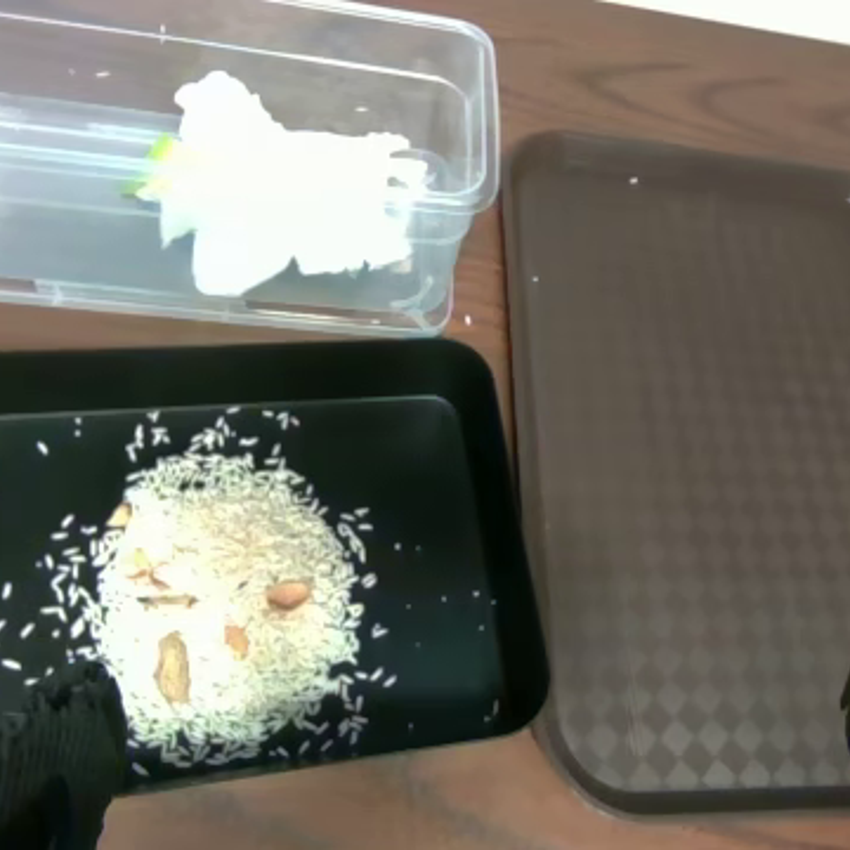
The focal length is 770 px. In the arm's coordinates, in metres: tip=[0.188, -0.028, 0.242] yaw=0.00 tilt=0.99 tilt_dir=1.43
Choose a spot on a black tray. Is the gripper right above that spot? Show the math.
Black tray: pixel (393, 447)
Where the gripper would land: (349, 808)
Offset right in the picture ≈ 0.008 m
Offset up in the picture ≈ 0.164 m
Picture right, in the arm's axes = (cos(yaw), sin(yaw)) = (cos(0.00), sin(0.00)) = (1.000, 0.000)
Picture up, in the arm's axes = (-sin(yaw), cos(yaw)) = (0.000, 1.000)
Move = offset right · picture right + offset up · picture up = 0.008 · (1.000, 0.000) + 0.164 · (0.000, 1.000) = (0.008, 0.164) m
Goal = tip + move = (0.188, -0.028) + (0.008, 0.164) = (0.196, 0.136) m
Length of the move = √(0.008² + 0.164²) = 0.164 m
Lined up (within 0.02 m)? 0.164 ≥ 0.02, so no
